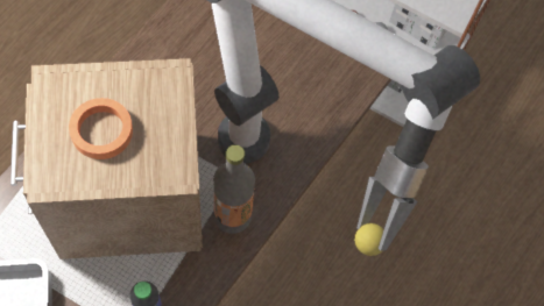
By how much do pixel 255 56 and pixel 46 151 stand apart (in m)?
0.397

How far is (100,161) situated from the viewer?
137.2 centimetres

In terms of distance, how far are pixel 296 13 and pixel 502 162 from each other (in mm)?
1628

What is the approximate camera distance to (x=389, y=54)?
129.4 centimetres

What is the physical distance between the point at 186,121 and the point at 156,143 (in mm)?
66

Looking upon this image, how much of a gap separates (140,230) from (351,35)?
0.530m

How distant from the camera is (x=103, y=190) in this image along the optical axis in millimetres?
1349

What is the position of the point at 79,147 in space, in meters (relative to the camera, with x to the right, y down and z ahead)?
(-0.318, -0.010, 1.354)

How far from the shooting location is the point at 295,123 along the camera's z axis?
176.5 cm

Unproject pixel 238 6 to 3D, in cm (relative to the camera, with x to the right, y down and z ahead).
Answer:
(-5.5, -23.6, 133.3)

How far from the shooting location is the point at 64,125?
1.396 m

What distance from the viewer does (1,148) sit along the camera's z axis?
2.641 m

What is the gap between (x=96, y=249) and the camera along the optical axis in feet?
5.151

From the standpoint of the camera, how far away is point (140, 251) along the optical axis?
1.604 metres

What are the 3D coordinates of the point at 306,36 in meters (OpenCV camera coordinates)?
(0.078, -0.261, 1.861)

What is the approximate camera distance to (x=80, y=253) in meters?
1.581
